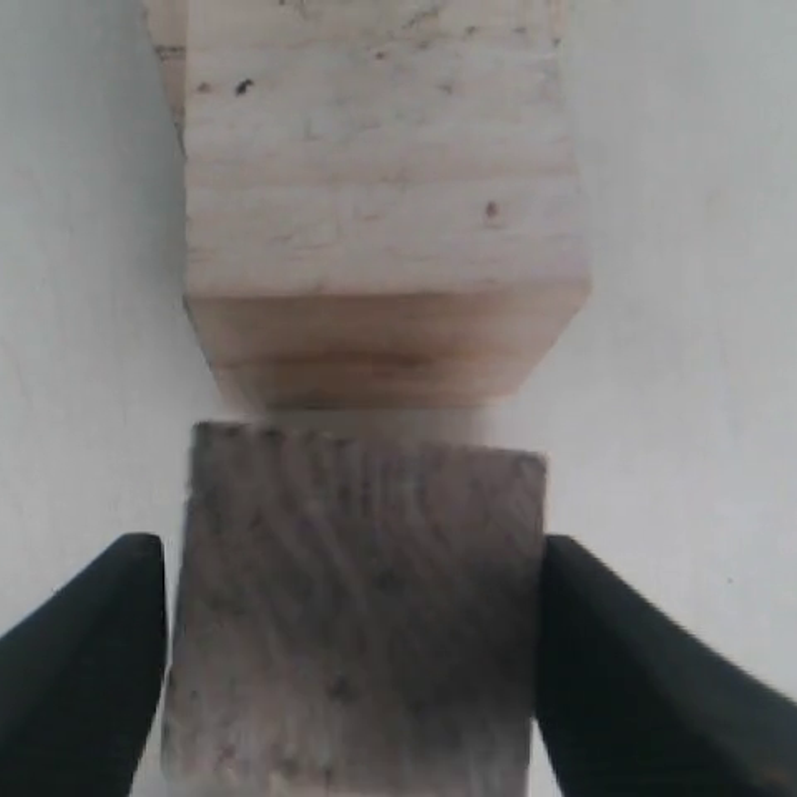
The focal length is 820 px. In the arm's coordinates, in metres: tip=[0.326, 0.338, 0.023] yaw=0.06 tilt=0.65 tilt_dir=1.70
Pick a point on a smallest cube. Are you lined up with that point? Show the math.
Smallest cube: pixel (354, 616)
Spot straight below the gripper: (339, 584)
Offset right in the picture ~ 0.002 m
Offset up in the picture ~ -0.004 m
Picture right, in the arm's axes = (cos(yaw), sin(yaw)) = (cos(0.06), sin(0.06)) = (0.998, 0.060)
Picture up, in the arm's axes = (-sin(yaw), cos(yaw)) = (-0.060, 0.998)
Move = offset right * picture right + offset up * picture up = 0.002 * (0.998, 0.060) + (-0.004) * (-0.060, 0.998) = (0.002, -0.004) m
Target = tip + move = (0.326, 0.338) + (0.002, -0.004) = (0.328, 0.334) m
Length of the move = sqrt(0.002**2 + (-0.004)**2) = 0.004 m
Lined up (within 0.02 m)? 0.004 < 0.02, so yes
